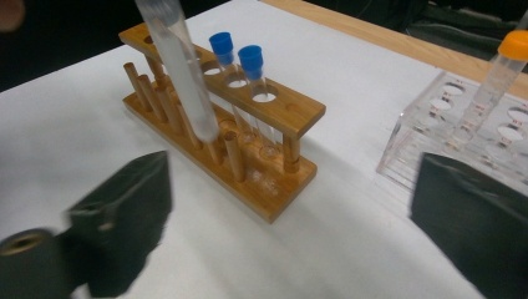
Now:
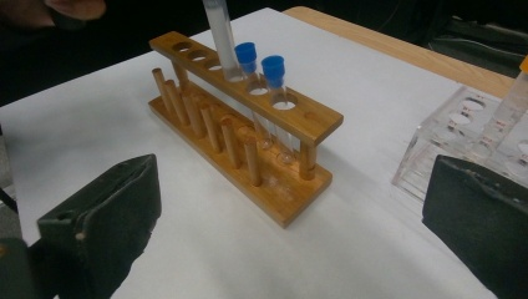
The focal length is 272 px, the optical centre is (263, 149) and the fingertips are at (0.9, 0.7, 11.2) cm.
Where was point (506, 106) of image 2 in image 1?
[484, 90]
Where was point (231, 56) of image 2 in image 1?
[206, 47]
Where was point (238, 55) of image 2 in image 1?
[213, 46]
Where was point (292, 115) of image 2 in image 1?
[273, 107]
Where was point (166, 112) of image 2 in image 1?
[142, 109]
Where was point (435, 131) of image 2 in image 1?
[417, 118]
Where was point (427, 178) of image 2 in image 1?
[411, 166]
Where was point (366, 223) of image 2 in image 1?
[352, 213]
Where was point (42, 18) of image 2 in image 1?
out of view
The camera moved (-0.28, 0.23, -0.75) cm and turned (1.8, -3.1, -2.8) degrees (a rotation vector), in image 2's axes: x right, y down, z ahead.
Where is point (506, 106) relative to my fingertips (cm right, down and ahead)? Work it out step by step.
In image 1: (484, 90)
Lens distortion: small
Corrected for the turn = (484, 90) rotated by (-1.8, 3.1, 2.8) degrees = (511, 108)
Shift in x = 511 - 506 = 5 px, too small to triangulate
Depth by eye ≈ 20.4 cm
Right of the camera ≈ 18.4 cm
Down from the camera ≈ -3.2 cm
Offset = (right, down, depth) - fingertips = (18.4, -3.2, 20.4) - (0.9, 0.7, 11.2) = (17.5, -3.9, 9.2) cm
Would the fingertips close on that exact spot? no
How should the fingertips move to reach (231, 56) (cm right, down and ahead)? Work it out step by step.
In image 1: (206, 47)
Lens distortion: small
Corrected for the turn = (206, 47) rotated by (-1.8, 3.1, 2.8) degrees = (226, 55)
Shift in x = 226 - 231 = -5 px, too small to triangulate
Depth by eye ≈ 22.7 cm
Right of the camera = (x - centre x) * depth / focal length = (231 - 263) * 22.7 / 272 = -2.7 cm
Down from the camera = (y - centre y) * depth / focal length = (56 - 149) * 22.7 / 272 = -7.8 cm
Offset = (right, down, depth) - fingertips = (-2.7, -7.8, 22.7) - (0.9, 0.7, 11.2) = (-3.6, -8.5, 11.5) cm
Would the fingertips close on that exact spot? no
